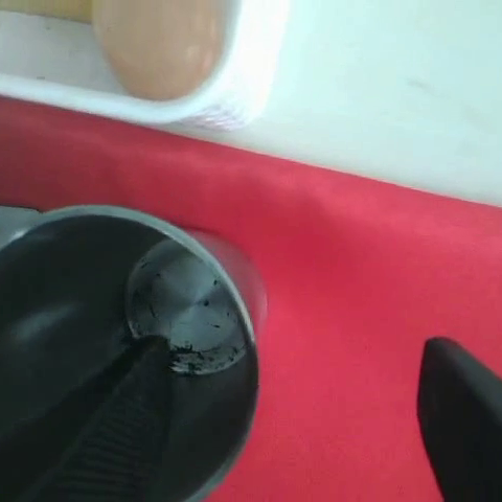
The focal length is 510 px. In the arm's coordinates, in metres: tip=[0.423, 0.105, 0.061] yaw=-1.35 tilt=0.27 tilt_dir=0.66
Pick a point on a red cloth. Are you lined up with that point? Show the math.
Red cloth: pixel (375, 267)
Going straight down, the gripper lands at: (311, 297)
Offset right in the image: about 0.022 m
Offset up in the image: about 0.012 m
Image right, in the arm's axes = (cos(yaw), sin(yaw)) = (cos(-1.35), sin(-1.35)) = (0.219, -0.976)
Image up, in the arm's axes = (-sin(yaw), cos(yaw)) = (0.976, 0.219)
Move = offset right * image right + offset up * image up = 0.022 * (0.219, -0.976) + 0.012 * (0.976, 0.219) = (0.017, -0.019) m
New position = tip + move = (0.423, 0.105) + (0.017, -0.019) = (0.440, 0.086) m
Distance to move = sqrt(0.017^2 + (-0.019)^2) = 0.025 m
Lined up (within 0.02 m)? 0.025 >= 0.02, so no
